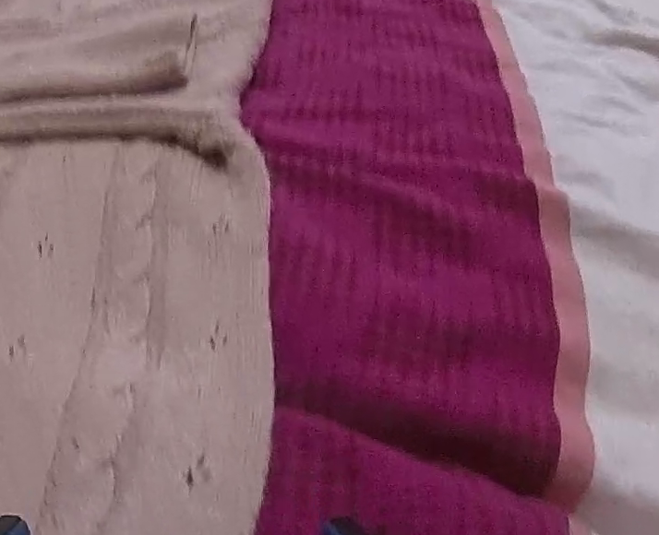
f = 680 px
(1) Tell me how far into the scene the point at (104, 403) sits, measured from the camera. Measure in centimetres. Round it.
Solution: 20 cm from the camera.
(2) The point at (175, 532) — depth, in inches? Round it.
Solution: Maybe 7 in.
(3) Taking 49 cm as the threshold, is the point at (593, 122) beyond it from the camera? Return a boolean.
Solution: False
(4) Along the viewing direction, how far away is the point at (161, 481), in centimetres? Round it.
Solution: 18 cm or so.
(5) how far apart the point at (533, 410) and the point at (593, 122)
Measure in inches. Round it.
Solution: Just about 7 in.
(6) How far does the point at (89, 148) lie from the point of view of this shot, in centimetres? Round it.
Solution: It's roughly 29 cm from the lens.
